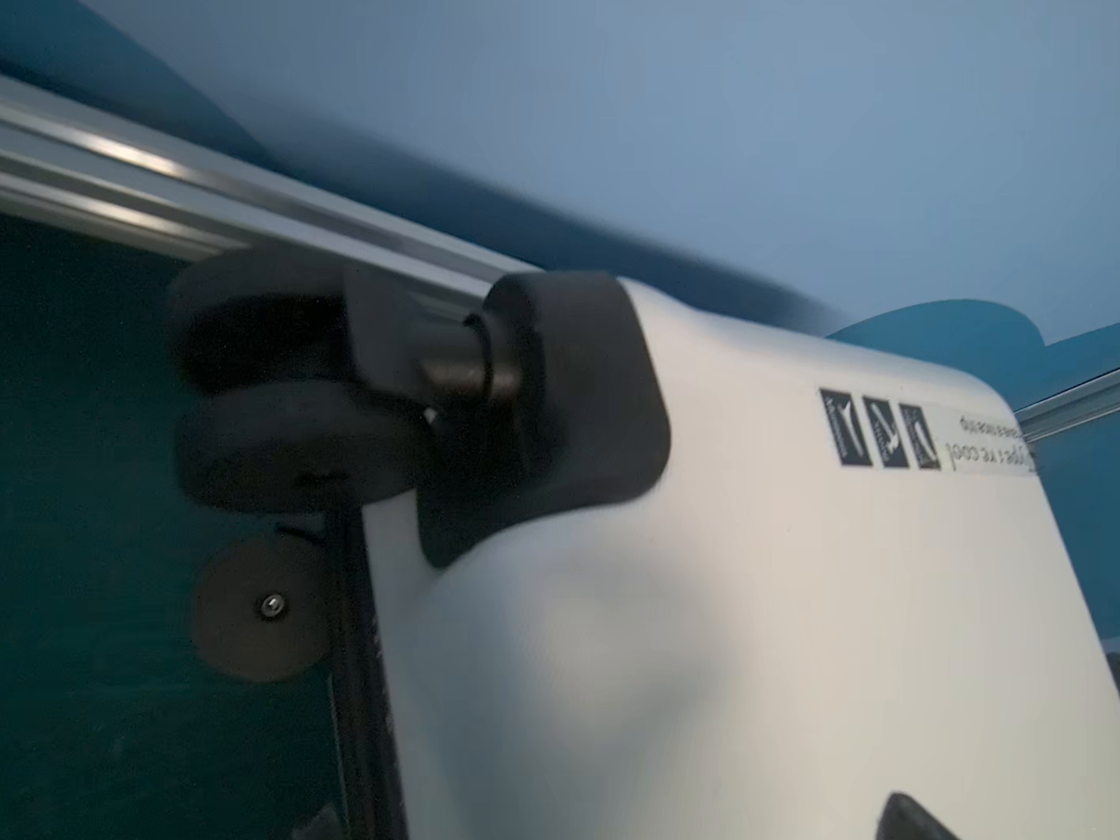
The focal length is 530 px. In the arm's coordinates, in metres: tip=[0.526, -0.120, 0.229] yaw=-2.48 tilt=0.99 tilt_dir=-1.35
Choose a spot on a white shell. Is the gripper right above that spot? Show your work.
White shell: at (765, 649)
Going straight down, the gripper lands at: (553, 791)
Gap right in the picture ≈ 0.056 m
Gap up in the picture ≈ 0.030 m
Picture right, in the arm's axes = (cos(yaw), sin(yaw)) = (cos(-2.48), sin(-2.48)) = (-0.789, -0.614)
Picture up, in the arm's axes = (-sin(yaw), cos(yaw)) = (0.614, -0.789)
Move = gap right × picture right + gap up × picture up = 0.056 × (-0.789, -0.614) + 0.030 × (0.614, -0.789) = (-0.026, -0.058) m
Goal = tip + move = (0.526, -0.120) + (-0.026, -0.058) = (0.500, -0.178) m
Length of the move = √((-0.026)² + (-0.058)²) = 0.064 m
Lined up (within 0.02 m)? 0.064 ≥ 0.02, so no
